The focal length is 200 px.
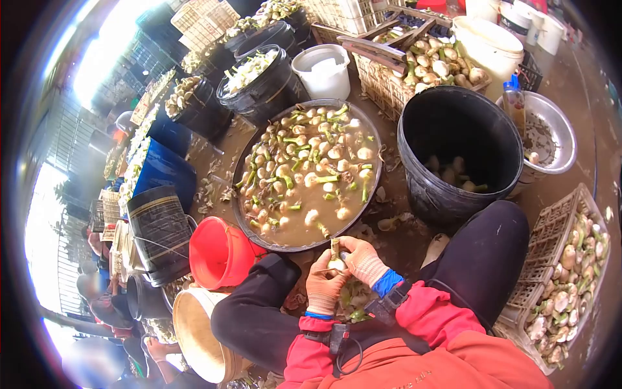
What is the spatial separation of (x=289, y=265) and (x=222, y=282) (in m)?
0.24

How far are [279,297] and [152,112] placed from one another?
1.80m

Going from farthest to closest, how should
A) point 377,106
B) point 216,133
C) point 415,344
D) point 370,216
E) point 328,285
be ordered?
point 216,133 → point 377,106 → point 370,216 → point 328,285 → point 415,344

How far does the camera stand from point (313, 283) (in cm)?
40.1

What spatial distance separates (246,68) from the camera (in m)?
0.73

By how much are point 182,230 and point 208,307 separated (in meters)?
0.51

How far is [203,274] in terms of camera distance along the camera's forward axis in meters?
0.65

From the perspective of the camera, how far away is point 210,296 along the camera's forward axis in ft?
1.50

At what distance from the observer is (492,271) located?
226 millimetres

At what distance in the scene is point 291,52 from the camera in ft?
3.02

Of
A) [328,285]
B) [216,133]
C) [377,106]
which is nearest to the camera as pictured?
[328,285]

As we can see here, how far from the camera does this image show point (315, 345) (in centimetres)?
32.1

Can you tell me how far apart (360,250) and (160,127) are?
235.8cm

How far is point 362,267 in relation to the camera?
37.2 centimetres

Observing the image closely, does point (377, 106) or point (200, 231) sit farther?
point (377, 106)

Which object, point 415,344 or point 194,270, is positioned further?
point 194,270

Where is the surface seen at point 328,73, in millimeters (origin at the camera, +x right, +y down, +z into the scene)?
(-3, -584, 792)

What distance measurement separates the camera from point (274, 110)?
2.704ft

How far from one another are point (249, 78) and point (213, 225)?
621 mm

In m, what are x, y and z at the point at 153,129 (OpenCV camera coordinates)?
(-1.857, -0.747, 1.403)

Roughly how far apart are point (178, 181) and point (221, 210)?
0.47 metres

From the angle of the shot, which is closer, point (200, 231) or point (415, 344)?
point (415, 344)

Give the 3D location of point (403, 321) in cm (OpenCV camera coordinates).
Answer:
(13.6, 22.3, 30.3)
